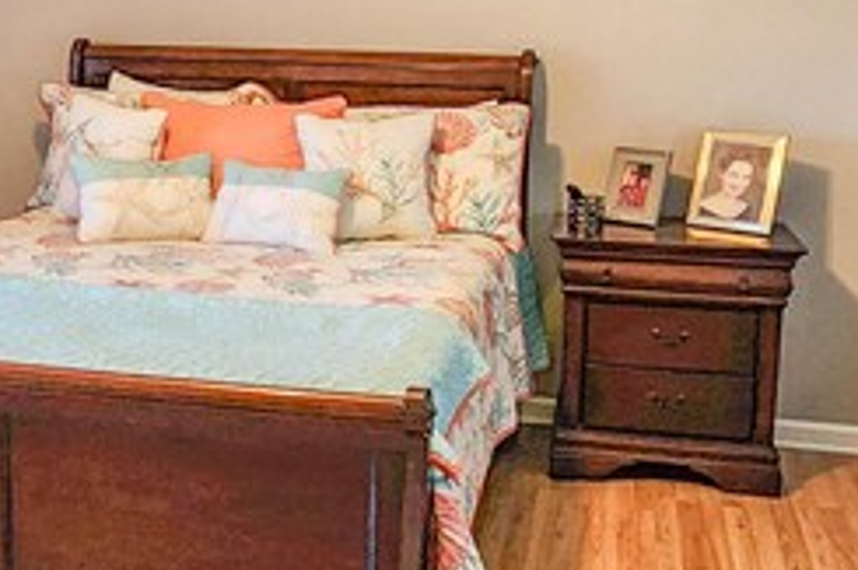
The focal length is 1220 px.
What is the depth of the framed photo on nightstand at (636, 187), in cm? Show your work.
Endpoints: (642, 149), (629, 226)
Actual span ≈ 26.0 cm
Apparent span = √((642 − 629)² + (226 − 149)²) = 78 px
Distance = focal length × actual span ÷ apparent span = 1220 × 26.0 ÷ 78 = 406.7 cm
